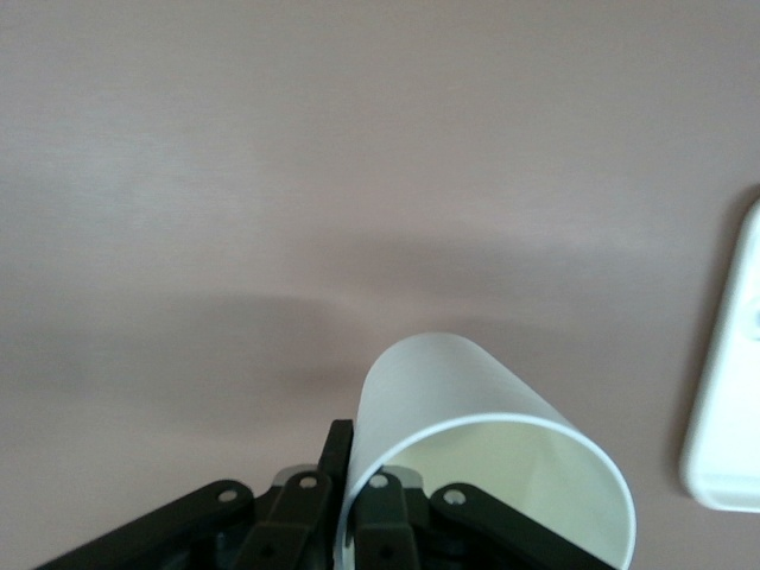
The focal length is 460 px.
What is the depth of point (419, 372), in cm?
15.4
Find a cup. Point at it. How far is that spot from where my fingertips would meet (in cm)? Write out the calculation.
Where the fingertips would meet: at (354, 464), depth ≈ 16.4 cm
Cup: at (487, 456), depth ≈ 19.3 cm
Ahead = object depth - fingertip depth = 19.3 - 16.4 = 2.9 cm
Right of the fingertips ≈ 5.4 cm
Down from the fingertips ≈ 0.8 cm
Straight-line distance = √(ahead² + right² + down²) = √(2.9² + 5.4² + 0.8²) = 6.2 cm
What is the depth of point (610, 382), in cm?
29.8
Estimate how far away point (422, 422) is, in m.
0.118
